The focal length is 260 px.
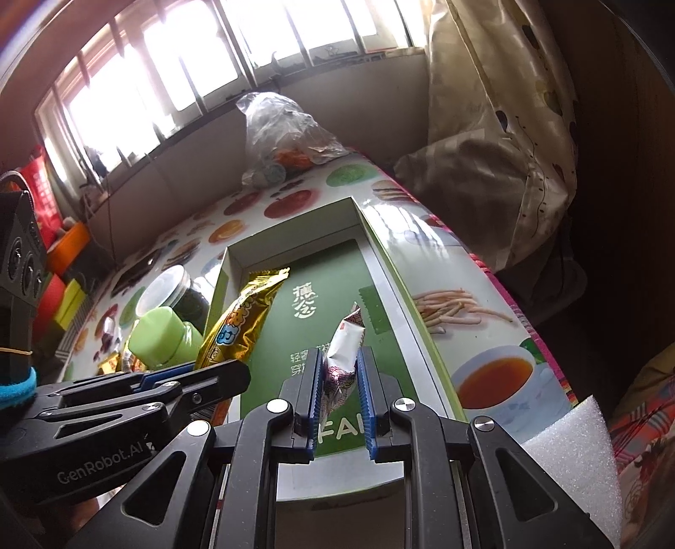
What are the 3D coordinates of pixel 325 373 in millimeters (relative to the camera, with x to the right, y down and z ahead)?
(-5, 39, 113)

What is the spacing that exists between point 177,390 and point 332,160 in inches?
19.72

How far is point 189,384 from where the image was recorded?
9.8 centimetres

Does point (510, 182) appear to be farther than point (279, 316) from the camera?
Yes

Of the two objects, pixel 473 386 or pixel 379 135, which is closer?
pixel 473 386

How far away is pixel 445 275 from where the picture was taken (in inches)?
7.42

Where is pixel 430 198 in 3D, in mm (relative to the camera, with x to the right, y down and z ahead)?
(211, -200, 533)

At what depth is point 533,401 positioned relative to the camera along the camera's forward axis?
0.10 m

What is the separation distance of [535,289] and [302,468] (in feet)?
1.99

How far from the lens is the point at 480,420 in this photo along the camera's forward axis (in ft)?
0.21

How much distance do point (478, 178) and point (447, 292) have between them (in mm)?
399

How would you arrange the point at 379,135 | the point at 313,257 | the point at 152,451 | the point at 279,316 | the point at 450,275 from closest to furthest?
the point at 152,451 < the point at 450,275 < the point at 279,316 < the point at 313,257 < the point at 379,135

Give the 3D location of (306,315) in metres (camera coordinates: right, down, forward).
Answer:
(-0.024, 0.022, 0.206)

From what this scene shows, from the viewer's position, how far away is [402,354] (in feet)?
0.51

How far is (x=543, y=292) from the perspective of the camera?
465mm

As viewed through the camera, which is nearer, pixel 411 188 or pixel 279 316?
pixel 279 316

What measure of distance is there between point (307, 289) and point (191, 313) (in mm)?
116

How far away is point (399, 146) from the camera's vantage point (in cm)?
59.1

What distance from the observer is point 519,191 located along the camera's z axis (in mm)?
392

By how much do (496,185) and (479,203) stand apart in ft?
0.18

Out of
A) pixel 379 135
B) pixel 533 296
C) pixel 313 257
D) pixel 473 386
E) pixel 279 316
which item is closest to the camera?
pixel 473 386

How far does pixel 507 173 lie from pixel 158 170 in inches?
32.67

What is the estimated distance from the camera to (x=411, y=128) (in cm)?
56.3
